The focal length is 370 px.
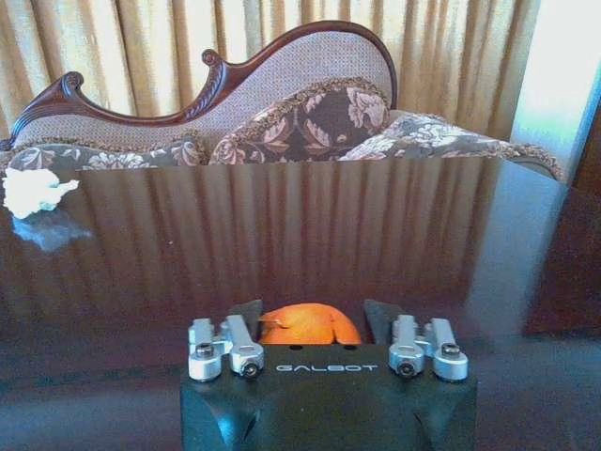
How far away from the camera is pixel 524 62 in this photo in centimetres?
221.6

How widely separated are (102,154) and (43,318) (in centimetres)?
134.5

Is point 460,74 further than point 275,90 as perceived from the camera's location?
Yes

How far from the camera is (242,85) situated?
61.88 inches

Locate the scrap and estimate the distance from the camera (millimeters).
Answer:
[32, 192], 354 millimeters

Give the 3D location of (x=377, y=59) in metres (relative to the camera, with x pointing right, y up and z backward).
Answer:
(0.346, 0.725, -1.569)

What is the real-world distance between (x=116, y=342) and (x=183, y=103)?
83.36 inches

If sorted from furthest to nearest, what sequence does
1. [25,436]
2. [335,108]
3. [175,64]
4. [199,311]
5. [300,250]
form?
1. [175,64]
2. [335,108]
3. [300,250]
4. [199,311]
5. [25,436]

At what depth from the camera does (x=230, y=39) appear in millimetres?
1946

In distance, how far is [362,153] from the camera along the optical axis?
3.949ft

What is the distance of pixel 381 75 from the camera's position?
158.5cm

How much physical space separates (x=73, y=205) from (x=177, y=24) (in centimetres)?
190.4

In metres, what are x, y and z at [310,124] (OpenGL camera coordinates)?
(0.053, 0.394, -1.393)

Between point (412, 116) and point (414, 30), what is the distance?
3.180 feet

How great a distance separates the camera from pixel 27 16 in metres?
1.807

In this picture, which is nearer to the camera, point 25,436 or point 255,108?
point 25,436

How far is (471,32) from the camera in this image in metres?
2.121

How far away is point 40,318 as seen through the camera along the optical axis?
8.73 inches
